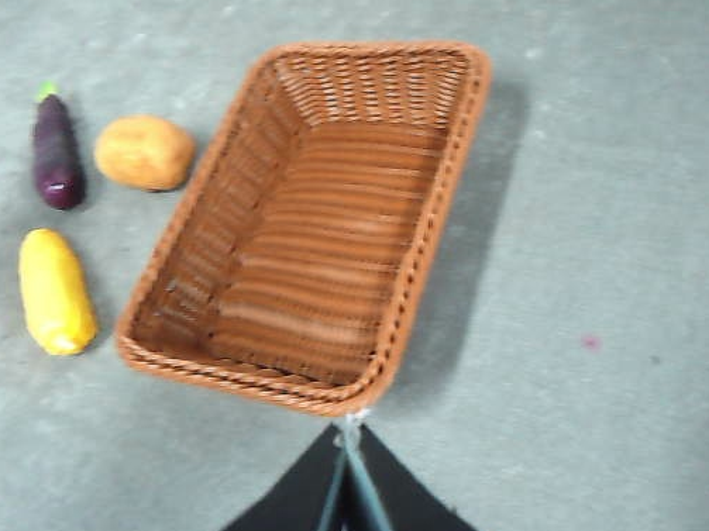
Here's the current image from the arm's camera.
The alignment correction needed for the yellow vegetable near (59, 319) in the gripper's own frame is 219mm to the left and 103mm down.
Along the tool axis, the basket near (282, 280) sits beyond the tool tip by 340mm.
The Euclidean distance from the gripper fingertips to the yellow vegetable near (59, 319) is 415mm.
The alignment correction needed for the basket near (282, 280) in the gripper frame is 54mm to the left and 74mm down.
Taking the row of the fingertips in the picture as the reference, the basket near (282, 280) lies above it.
